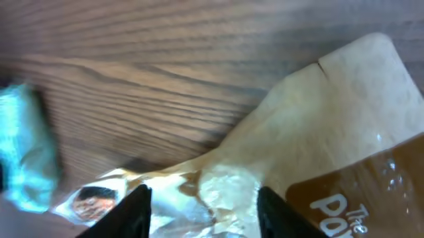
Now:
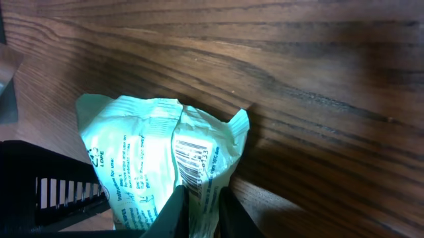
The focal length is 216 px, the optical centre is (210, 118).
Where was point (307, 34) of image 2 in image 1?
[106, 50]
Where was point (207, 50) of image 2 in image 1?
[69, 63]
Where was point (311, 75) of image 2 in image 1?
[112, 70]
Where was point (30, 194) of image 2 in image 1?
out of view
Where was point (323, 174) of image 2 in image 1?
[131, 120]
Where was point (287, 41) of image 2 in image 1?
[100, 54]
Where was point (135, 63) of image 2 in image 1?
[34, 77]
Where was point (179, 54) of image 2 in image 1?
[57, 67]
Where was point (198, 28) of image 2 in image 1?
[62, 51]
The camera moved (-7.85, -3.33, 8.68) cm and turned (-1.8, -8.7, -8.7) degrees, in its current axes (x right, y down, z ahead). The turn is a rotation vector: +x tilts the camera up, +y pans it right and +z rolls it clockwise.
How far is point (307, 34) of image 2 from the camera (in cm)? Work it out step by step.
Match in image 1: (106, 50)
Lens distortion: small
Corrected for the turn = (106, 50) rotated by (1.8, 8.7, 8.7) degrees = (154, 34)
Parallax in x = 154 - 307 = -153 px
Pixels from centre = 154 - 210 = -56 px
Depth = (focal length * move right - pixels from centre * move ahead) / parallax = (216 * (-7.85) - (-56) * 8.68) / (-153) = (-1695.6 - (-486.08)) / (-153) = -1209.52 / (-153) = 7.9 cm
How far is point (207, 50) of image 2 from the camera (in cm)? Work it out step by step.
Match in image 1: (69, 63)
Lens distortion: small
Corrected for the turn = (69, 63) rotated by (1.8, 8.7, 8.7) degrees = (120, 43)
Parallax in x = 120 - 207 = -87 px
Pixels from centre = 120 - 210 = -90 px
Depth = (focal length * move right - pixels from centre * move ahead) / parallax = (216 * (-7.85) - (-90) * 8.68) / (-87) = (-1695.6 - (-781.2)) / (-87) = -914.4 / (-87) = 10.5 cm
